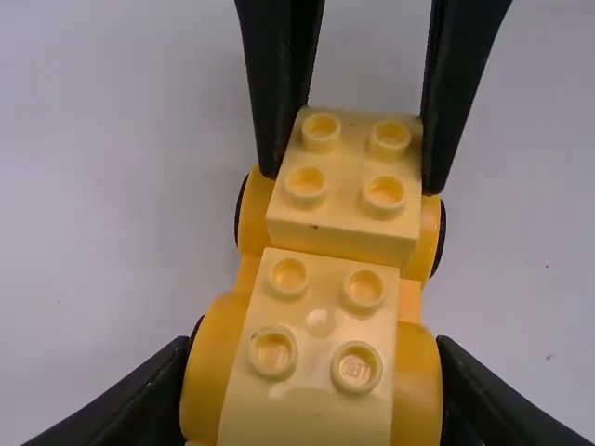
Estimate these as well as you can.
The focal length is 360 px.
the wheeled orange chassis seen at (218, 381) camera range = 0.076 meters
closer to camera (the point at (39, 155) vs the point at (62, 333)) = the point at (62, 333)
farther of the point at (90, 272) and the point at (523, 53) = the point at (523, 53)
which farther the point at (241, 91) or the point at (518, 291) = the point at (241, 91)
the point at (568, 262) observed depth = 0.125 meters
